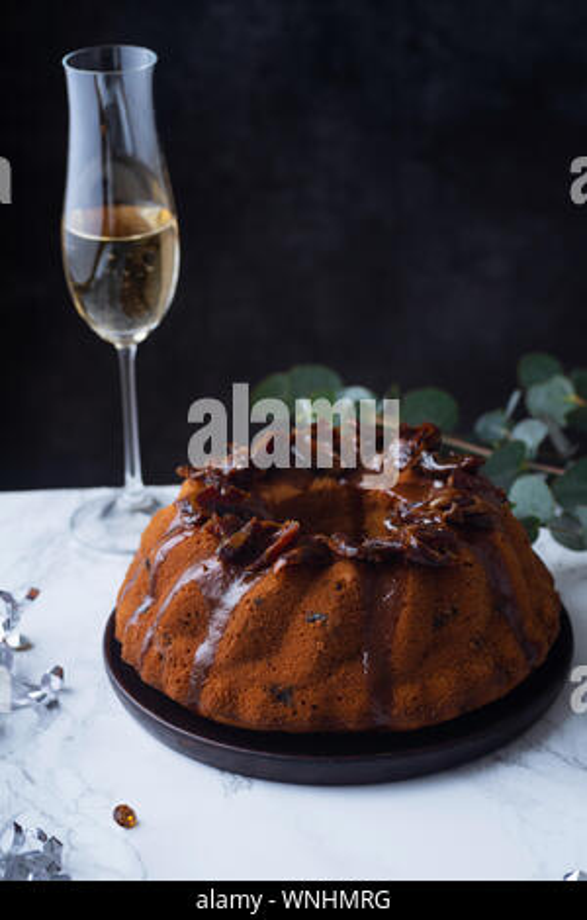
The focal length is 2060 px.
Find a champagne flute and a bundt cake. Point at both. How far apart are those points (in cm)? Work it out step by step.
Champagne flute: pixel (116, 249), depth ≈ 109.4 cm
Bundt cake: pixel (339, 598), depth ≈ 91.7 cm
Offset across the image ≈ 20.7 cm
Depth offset = 109.4 − 91.7 = 17.7 cm
Distance = √(offset across the image² + depth offset²) = √(20.7² + 17.7²) = 27.2 cm
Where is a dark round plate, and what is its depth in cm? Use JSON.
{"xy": [339, 748], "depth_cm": 91.3}
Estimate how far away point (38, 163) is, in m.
1.579
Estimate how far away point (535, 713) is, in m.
0.945
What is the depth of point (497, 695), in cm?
93.7
